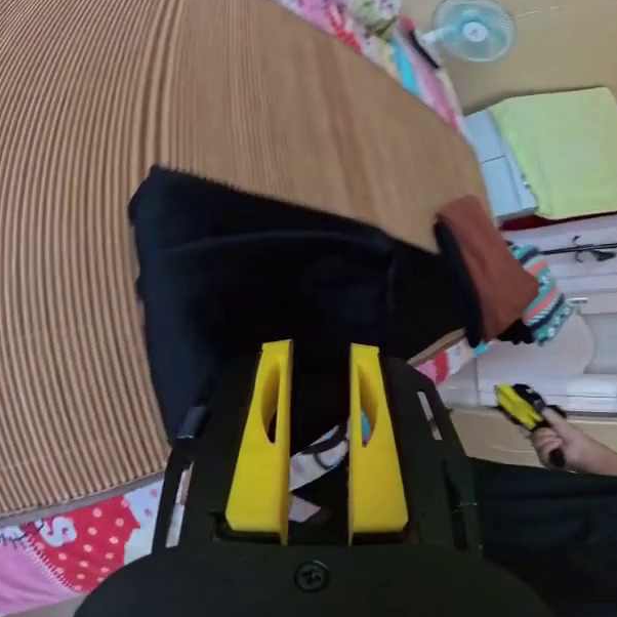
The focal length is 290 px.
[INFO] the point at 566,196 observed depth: 128 centimeters
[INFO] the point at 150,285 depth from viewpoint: 22 centimeters
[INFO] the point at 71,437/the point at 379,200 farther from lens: The point at 379,200
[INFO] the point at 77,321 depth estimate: 19 centimeters
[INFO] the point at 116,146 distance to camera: 22 centimeters
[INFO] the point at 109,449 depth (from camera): 18 centimeters
